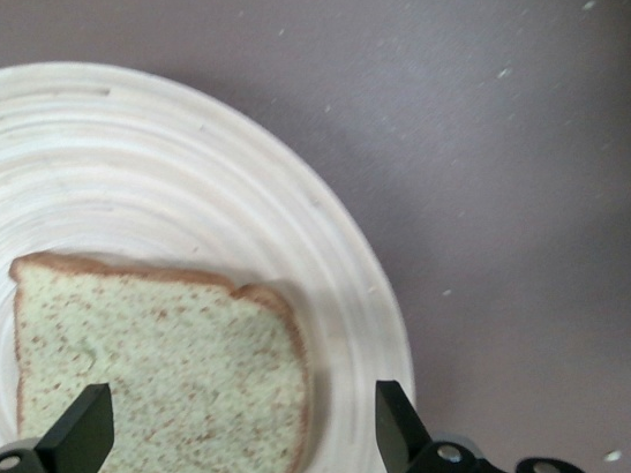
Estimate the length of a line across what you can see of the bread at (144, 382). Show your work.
Real size: about 13.6 cm
Endpoints: (18, 367), (309, 402)
Size in the image = sqrt((309 - 18)^2 + (402 - 367)^2) = 293 px
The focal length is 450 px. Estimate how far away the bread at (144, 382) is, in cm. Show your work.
Depth = focal length * real size / size in the image = 450 * 13.6 / 293 = 20.9 cm
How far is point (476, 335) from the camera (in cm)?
21.9
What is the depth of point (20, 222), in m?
0.214
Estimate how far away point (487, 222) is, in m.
0.215
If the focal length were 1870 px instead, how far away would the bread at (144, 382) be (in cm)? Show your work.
Depth = focal length * real size / size in the image = 1870 * 13.6 / 293 = 86.8 cm
